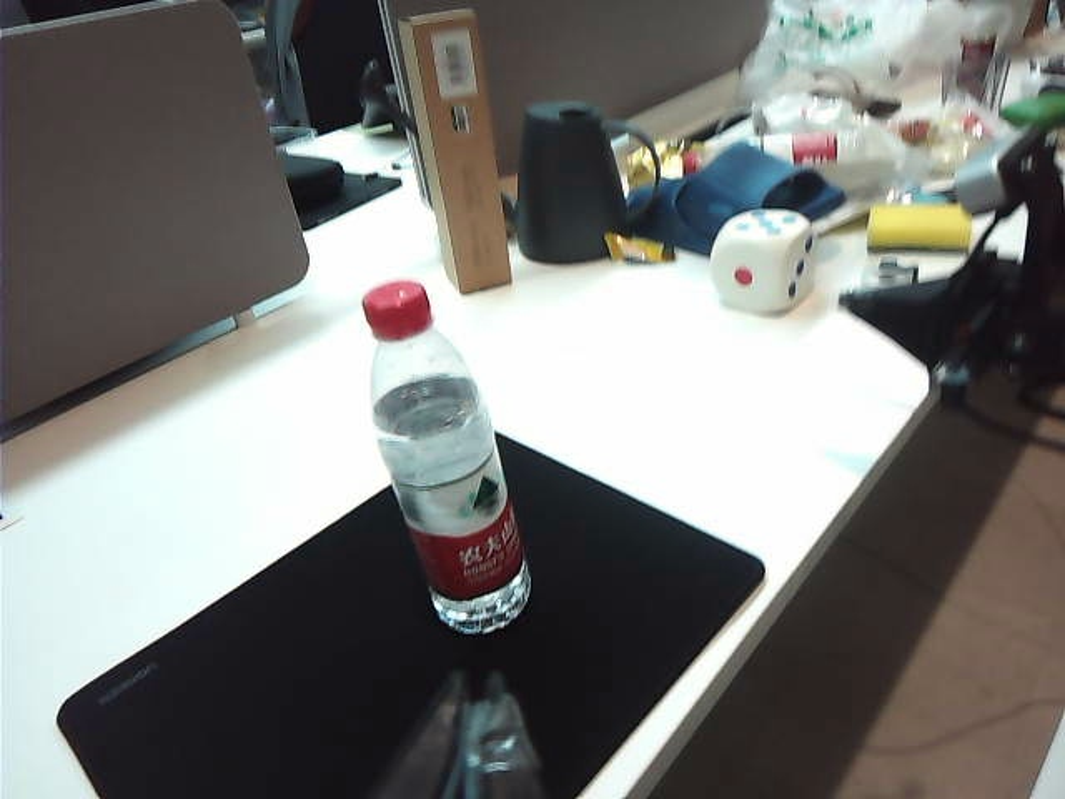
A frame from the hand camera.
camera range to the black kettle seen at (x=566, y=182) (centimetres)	89
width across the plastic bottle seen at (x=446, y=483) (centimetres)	6
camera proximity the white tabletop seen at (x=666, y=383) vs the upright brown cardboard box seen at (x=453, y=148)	white tabletop
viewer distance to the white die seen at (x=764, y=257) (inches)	29
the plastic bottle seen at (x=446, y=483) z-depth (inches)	16
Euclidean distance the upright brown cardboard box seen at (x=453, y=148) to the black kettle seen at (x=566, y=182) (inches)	6
